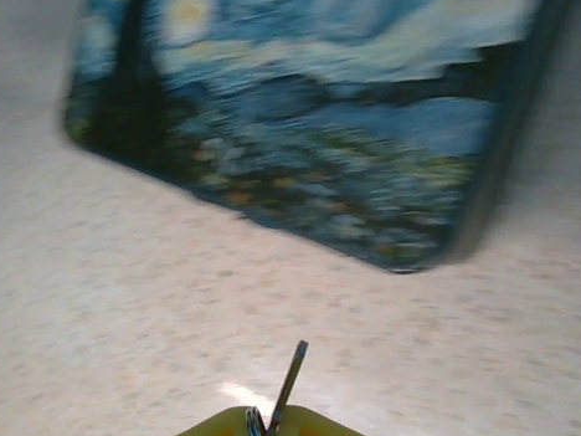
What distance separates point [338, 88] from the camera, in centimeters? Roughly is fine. 15 centimeters
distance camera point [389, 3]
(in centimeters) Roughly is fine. 14 centimeters
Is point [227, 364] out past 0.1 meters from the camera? yes
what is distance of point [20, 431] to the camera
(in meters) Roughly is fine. 0.33 meters
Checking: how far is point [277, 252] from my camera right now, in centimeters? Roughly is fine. 24 centimeters
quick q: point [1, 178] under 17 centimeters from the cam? no
